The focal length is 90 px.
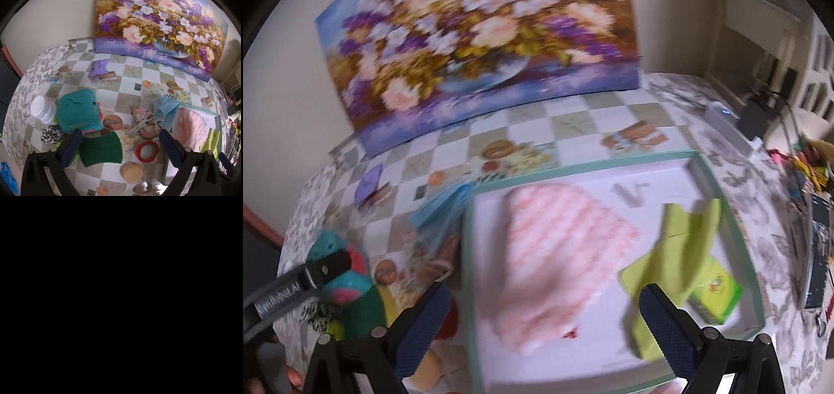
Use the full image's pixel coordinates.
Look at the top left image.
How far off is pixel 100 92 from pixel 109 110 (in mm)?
63

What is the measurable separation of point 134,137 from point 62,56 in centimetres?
46.9

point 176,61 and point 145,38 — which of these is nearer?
point 145,38

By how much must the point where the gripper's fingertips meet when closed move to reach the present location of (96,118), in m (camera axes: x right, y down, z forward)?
(-0.040, -0.010, 0.023)

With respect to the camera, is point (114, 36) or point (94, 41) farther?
point (94, 41)

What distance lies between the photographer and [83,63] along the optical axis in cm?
32.0

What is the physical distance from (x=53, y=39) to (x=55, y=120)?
55.5 centimetres

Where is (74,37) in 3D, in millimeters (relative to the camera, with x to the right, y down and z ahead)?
(-246, -359, 361)

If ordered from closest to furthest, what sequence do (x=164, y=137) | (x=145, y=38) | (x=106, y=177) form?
1. (x=164, y=137)
2. (x=106, y=177)
3. (x=145, y=38)

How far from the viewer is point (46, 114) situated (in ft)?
0.49

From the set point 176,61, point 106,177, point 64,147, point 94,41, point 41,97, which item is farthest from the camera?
point 94,41

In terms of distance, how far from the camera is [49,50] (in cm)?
39.4

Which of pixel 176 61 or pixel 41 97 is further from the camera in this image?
pixel 176 61

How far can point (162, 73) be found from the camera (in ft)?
1.01

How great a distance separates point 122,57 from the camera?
33.8 centimetres

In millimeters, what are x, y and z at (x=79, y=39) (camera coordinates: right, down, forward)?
(-196, -311, 340)

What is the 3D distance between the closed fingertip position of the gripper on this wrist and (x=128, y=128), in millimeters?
104

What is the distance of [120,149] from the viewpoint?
181 mm

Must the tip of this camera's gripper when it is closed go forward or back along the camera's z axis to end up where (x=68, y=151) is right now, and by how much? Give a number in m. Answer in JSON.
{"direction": "back", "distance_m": 0.062}

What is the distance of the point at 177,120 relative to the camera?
0.767 feet

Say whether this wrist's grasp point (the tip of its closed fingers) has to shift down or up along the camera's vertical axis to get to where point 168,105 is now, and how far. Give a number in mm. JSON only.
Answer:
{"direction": "up", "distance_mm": 30}

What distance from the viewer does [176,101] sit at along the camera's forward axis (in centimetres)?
19.8

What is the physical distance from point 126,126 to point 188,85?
0.30 m

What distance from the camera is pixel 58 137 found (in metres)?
0.15

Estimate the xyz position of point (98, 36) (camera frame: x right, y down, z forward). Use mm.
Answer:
(-84, -265, 292)

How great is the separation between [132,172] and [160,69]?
35.5 centimetres

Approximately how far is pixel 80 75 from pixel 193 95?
43.2 cm
